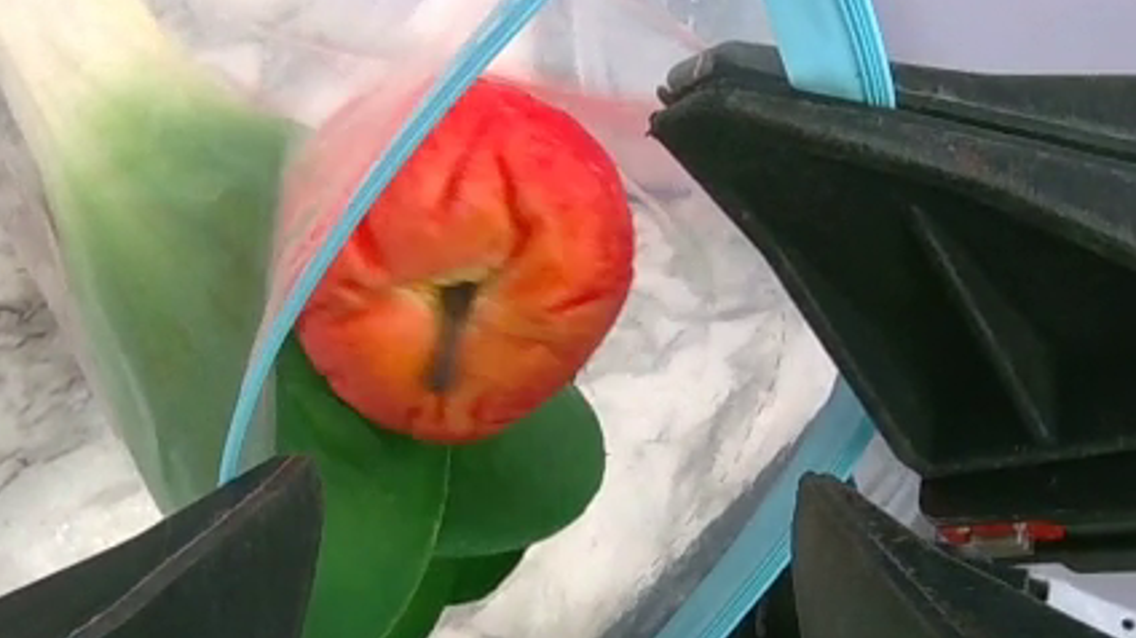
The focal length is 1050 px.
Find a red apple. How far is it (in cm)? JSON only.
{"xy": [464, 261], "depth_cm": 17.5}
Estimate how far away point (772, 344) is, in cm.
60.4
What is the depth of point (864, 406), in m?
0.177
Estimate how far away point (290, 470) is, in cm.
13.8
